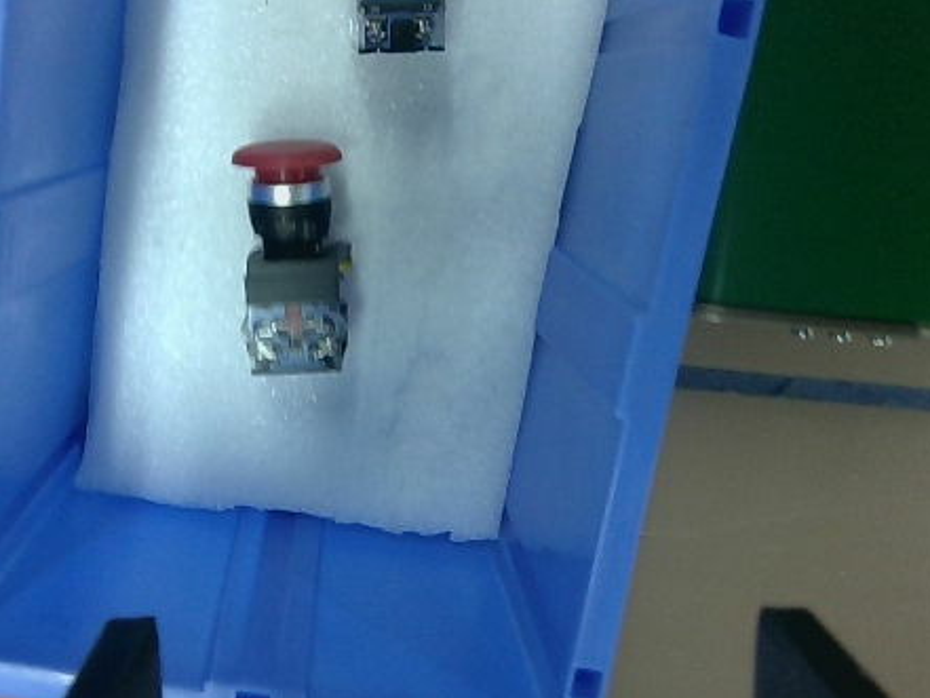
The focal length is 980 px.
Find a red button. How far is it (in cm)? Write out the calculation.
Position in the image: (277, 159)
Edges: (233, 161), (336, 161)
Apparent span = 336 - 233 = 103 px
Physical span: about 3.5 cm
Depth = focal length * physical span / apparent span = 980 * 3.5 / 103 = 33.3 cm
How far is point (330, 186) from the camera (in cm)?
34.4
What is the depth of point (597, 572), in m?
0.280
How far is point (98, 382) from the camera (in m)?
0.372
